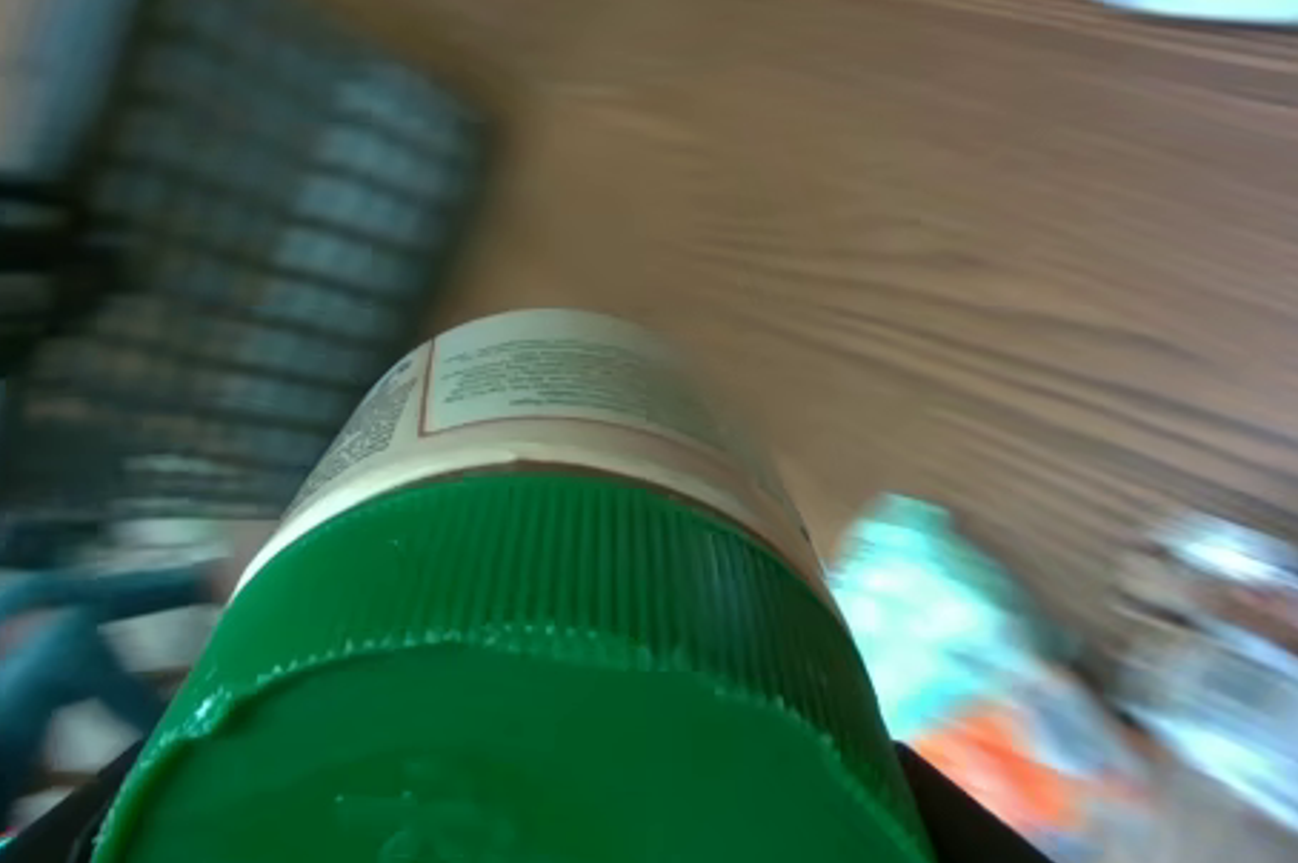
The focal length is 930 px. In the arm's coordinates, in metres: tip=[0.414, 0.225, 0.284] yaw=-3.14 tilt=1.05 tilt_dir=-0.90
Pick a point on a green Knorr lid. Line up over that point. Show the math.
Green Knorr lid: at (518, 752)
Spot straight below the gripper: (1209, 773)
Gap right in the image ≈ 0.027 m, after correcting for the viewing angle (in raw pixels, the point is left of the landing spot)
Gap up in the image ≈ 0.004 m
Image right, in the arm's axes = (cos(yaw), sin(yaw)) = (cos(-3.14), sin(-3.14)) = (-1.000, -0.002)
Image up, in the arm's axes = (-sin(yaw), cos(yaw)) = (0.002, -1.000)
Move = gap right · image right + gap up · image up = 0.027 · (-1.000, -0.002) + 0.004 · (0.002, -1.000) = (-0.027, -0.004) m
Goal = tip + move = (0.414, 0.225) + (-0.027, -0.004) = (0.387, 0.221) m
Length of the move = √((-0.027)² + (-0.004)²) = 0.027 m
Lined up already (within 0.02 m)? 0.027 ≥ 0.02, so no
